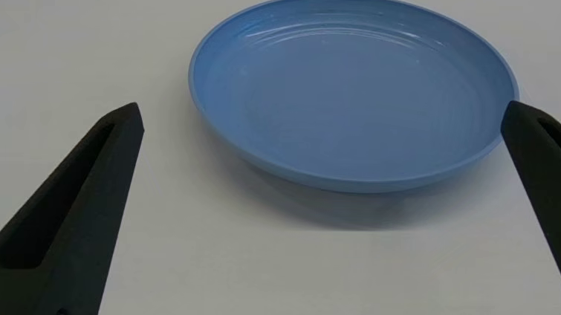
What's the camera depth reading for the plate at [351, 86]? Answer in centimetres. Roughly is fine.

The depth at the plate at [351, 86] is 32 cm.

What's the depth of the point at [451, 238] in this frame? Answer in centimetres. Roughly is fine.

The distance from the camera to the point at [451, 238] is 24 cm.

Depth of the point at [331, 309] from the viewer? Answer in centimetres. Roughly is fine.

The camera's distance to the point at [331, 309] comes out to 21 cm.

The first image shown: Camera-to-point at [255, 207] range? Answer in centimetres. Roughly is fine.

The distance from the camera to the point at [255, 207] is 25 cm.

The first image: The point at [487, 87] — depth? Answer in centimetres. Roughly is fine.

The point at [487, 87] has a depth from the camera of 30 cm.

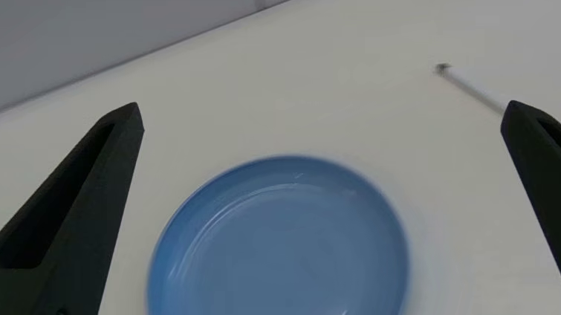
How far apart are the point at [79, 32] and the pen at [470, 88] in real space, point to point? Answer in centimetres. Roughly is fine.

Measured point to point, the point at [79, 32] and the pen at [470, 88] are 44 cm apart.

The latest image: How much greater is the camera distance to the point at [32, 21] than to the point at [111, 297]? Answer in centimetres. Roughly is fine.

The point at [32, 21] is farther from the camera than the point at [111, 297] by 13 cm.

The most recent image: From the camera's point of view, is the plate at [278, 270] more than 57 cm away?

nope

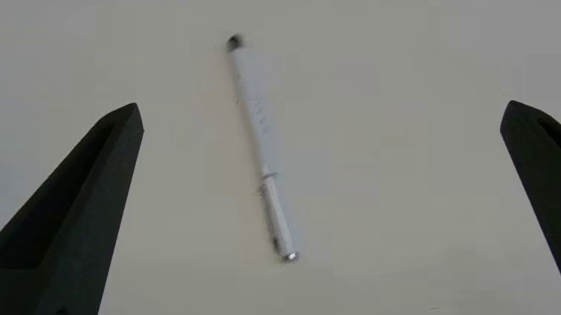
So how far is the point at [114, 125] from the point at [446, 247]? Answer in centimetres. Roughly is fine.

In the real scene, the point at [114, 125] and the point at [446, 247] are separated by 22 cm, point to point.

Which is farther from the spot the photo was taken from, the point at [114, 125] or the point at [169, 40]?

Of the point at [114, 125] and the point at [169, 40], the more remote from the camera is the point at [169, 40].

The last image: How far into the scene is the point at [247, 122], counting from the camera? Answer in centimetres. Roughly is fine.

The depth at the point at [247, 122] is 29 cm.

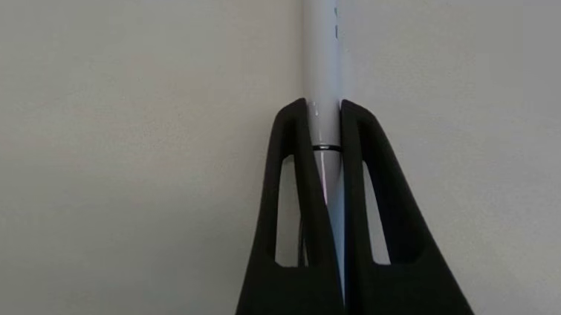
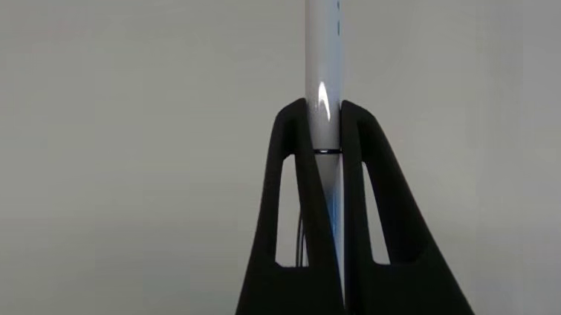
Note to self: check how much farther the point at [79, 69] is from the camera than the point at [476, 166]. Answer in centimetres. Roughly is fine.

Subtracting the depth of the point at [476, 166] from that of the point at [79, 69] gives 4 cm.

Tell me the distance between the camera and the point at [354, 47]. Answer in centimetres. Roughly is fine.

In this image, the depth of the point at [354, 47] is roughly 21 cm.

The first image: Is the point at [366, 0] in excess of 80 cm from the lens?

nope

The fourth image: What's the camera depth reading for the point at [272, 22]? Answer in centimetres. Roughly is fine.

By my estimate, the point at [272, 22] is 14 cm from the camera.

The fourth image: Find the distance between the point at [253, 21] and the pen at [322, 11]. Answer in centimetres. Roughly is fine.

Going straight from the point at [253, 21] to the pen at [322, 11] covers 2 cm.

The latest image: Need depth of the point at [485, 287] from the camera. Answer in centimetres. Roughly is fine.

In camera coordinates, the point at [485, 287] has a depth of 18 cm.

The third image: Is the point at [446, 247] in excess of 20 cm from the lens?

yep

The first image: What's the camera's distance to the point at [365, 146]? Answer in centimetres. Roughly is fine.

The depth of the point at [365, 146] is 28 cm.

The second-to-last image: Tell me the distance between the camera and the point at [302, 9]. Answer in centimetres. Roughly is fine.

The depth of the point at [302, 9] is 14 cm.

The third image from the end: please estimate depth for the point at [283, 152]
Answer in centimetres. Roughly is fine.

The estimated depth of the point at [283, 152] from the camera is 29 cm.

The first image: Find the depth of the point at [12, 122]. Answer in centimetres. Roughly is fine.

The distance from the camera to the point at [12, 122] is 30 cm.

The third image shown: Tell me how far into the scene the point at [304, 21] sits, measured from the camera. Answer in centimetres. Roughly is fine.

The point at [304, 21] sits 32 cm from the camera.

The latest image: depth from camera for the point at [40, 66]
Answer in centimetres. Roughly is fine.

The picture puts the point at [40, 66] at a depth of 23 cm.

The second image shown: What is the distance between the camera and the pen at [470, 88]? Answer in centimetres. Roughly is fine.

Seen from the camera, the pen at [470, 88] lies at a depth of 46 cm.

